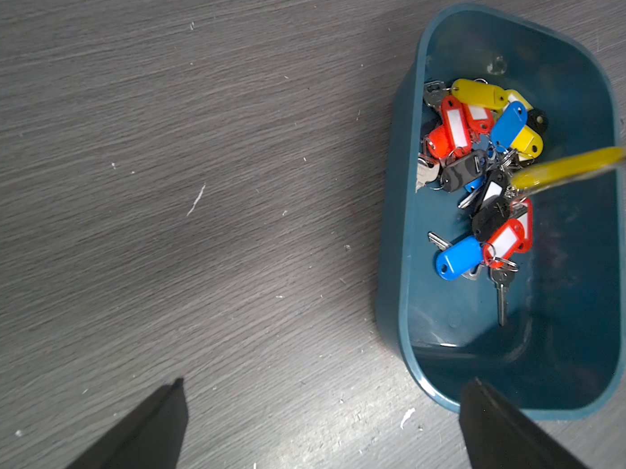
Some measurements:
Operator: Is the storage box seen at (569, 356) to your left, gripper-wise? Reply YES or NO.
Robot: NO.
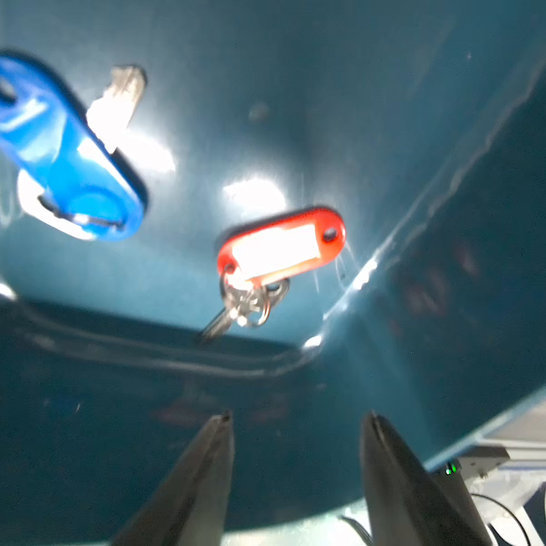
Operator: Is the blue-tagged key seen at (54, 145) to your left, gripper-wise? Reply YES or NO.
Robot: YES.
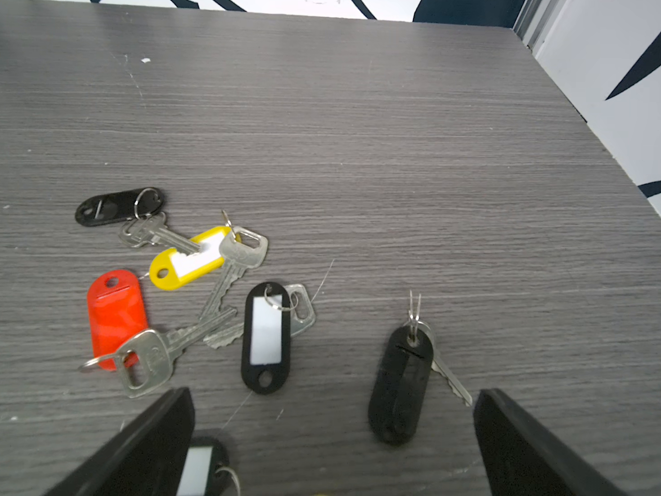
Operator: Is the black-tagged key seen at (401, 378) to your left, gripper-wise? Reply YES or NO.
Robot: NO.
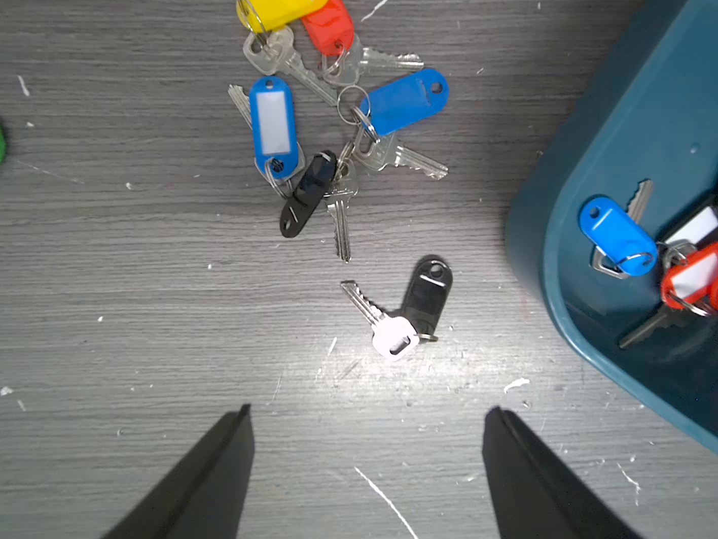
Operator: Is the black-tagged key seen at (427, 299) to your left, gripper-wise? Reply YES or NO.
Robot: NO.
